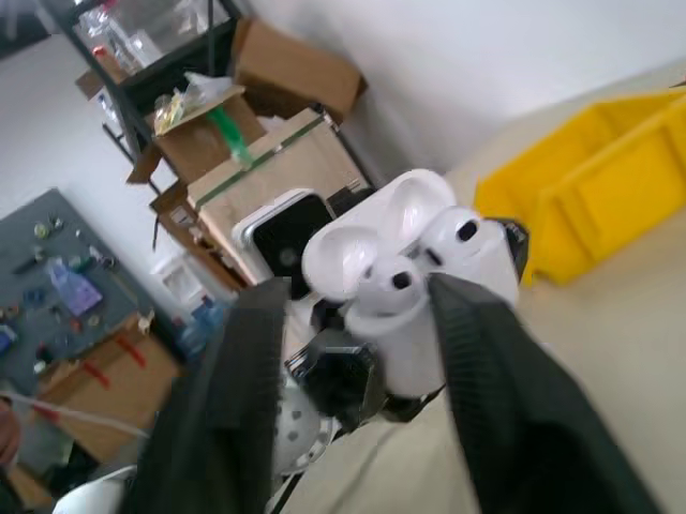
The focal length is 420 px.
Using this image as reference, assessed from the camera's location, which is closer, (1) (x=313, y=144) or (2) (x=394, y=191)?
(2) (x=394, y=191)

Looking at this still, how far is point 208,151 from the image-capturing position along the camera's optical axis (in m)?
1.02

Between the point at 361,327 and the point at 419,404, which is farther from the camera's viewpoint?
the point at 419,404

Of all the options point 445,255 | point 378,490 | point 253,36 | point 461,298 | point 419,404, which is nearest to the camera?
point 461,298

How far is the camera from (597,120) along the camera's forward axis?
0.43 m

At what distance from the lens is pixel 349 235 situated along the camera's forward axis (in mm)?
136

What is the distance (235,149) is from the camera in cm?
102.1

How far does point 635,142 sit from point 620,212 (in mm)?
53

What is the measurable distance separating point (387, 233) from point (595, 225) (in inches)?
10.62

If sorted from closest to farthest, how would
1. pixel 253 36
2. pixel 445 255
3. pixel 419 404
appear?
pixel 445 255 < pixel 419 404 < pixel 253 36

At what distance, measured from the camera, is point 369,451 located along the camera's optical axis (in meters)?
0.31

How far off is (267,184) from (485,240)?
0.97m

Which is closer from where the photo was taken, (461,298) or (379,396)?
(461,298)

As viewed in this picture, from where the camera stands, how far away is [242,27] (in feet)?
3.35

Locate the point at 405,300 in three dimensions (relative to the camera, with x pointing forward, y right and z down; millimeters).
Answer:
(120, 20, 12)

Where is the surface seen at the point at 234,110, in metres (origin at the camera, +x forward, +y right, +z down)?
(1.026, -0.250, -0.355)

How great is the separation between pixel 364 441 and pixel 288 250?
0.609ft

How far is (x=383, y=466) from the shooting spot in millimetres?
289

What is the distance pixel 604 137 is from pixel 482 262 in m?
0.41

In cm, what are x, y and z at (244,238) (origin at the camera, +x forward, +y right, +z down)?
(20.4, -4.4, -0.9)

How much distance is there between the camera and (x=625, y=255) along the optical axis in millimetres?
327

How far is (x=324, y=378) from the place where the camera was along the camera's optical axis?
155mm

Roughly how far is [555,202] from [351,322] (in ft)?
0.82
